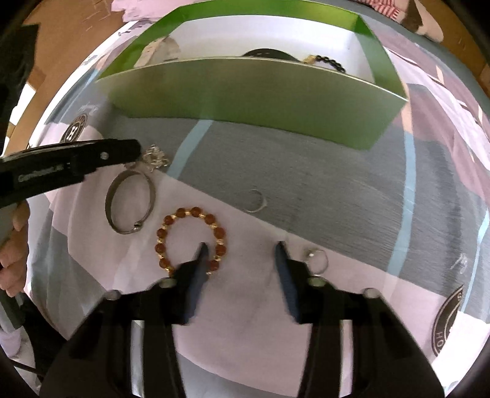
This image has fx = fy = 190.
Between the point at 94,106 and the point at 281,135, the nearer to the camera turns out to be the point at 281,135.
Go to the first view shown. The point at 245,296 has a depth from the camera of 12.2 centimeters.
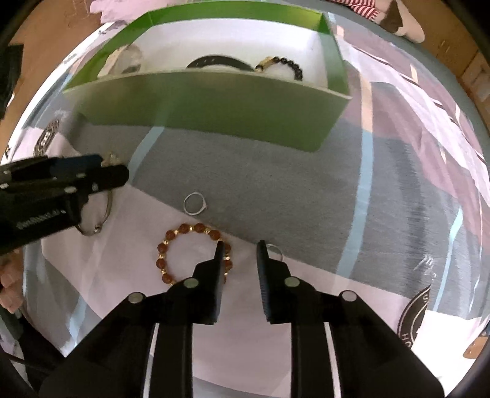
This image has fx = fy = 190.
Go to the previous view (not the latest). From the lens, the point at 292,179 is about 14.2 centimeters away.
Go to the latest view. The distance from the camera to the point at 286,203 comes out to 14.7 centimeters.
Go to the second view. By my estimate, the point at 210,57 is 12.7 centimeters from the camera.
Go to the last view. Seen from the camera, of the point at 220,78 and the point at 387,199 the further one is the point at 387,199.
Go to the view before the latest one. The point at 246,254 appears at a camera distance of 13.1 centimeters.
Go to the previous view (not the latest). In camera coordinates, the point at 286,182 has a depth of 14.2 centimeters.
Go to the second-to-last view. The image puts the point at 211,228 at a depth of 13.9 centimeters.
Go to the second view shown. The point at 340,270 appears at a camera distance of 13.0 centimeters.
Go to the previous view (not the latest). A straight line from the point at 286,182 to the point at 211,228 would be 6.7 centimeters long.
